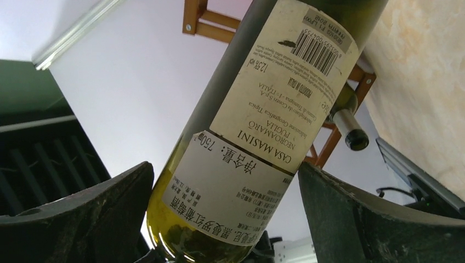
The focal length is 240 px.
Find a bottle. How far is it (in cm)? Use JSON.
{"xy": [281, 73], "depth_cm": 11.1}
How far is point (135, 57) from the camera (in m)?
0.783
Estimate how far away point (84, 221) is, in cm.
7.6
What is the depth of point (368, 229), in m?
0.074
